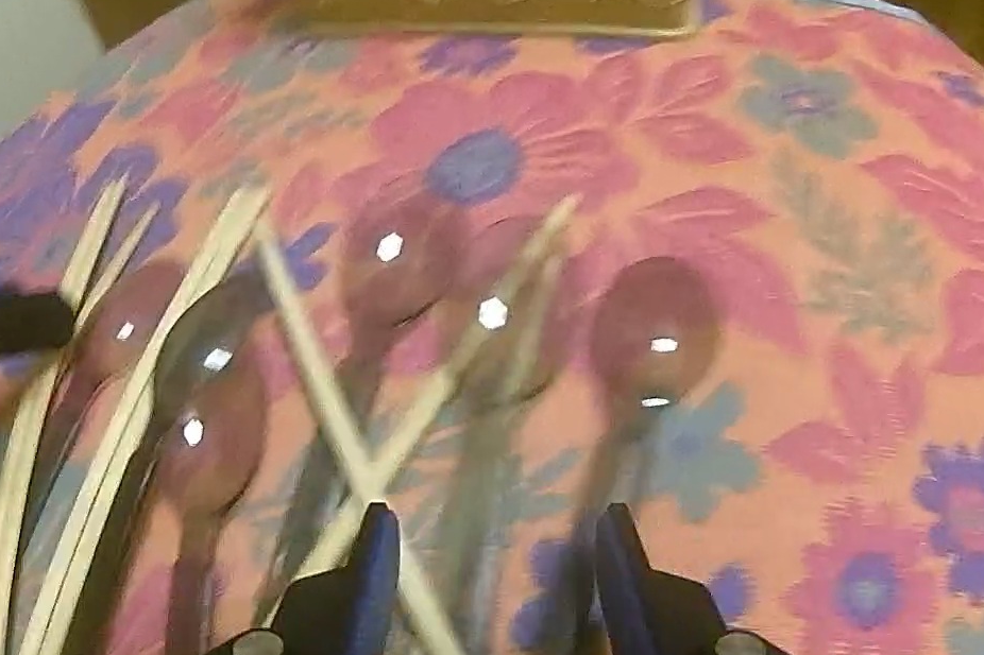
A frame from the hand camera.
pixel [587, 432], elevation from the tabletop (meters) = 0.00
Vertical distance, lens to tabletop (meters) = 0.14
